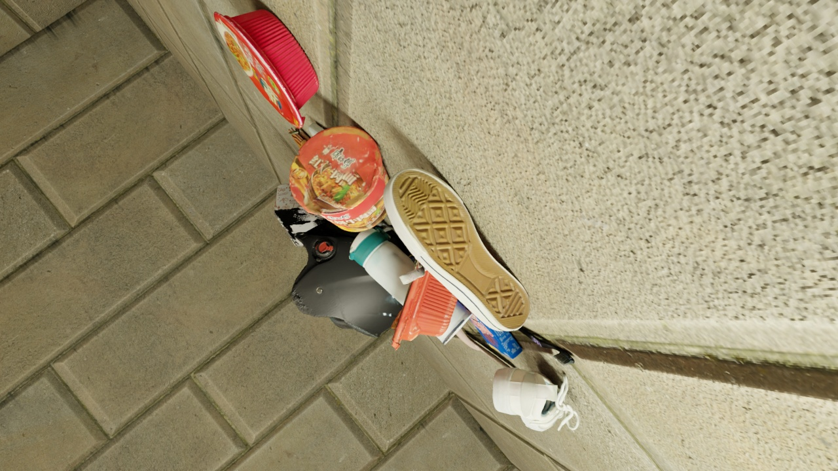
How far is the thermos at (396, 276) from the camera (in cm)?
97.2
